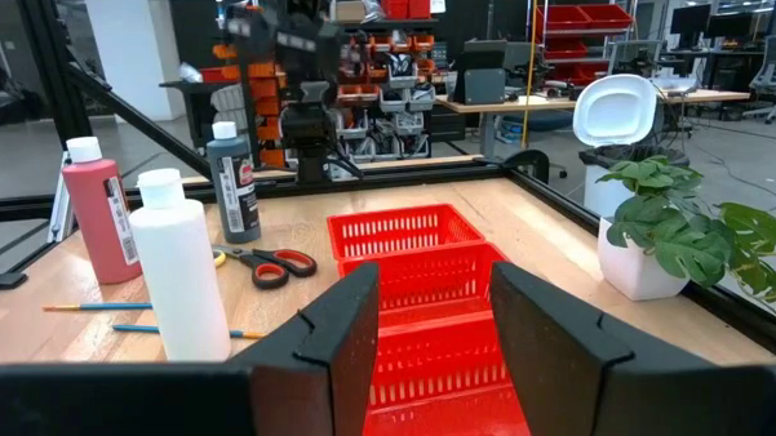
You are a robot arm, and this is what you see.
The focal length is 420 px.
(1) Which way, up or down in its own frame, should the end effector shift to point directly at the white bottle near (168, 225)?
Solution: Down
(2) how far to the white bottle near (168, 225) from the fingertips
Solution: Roughly 245 millimetres
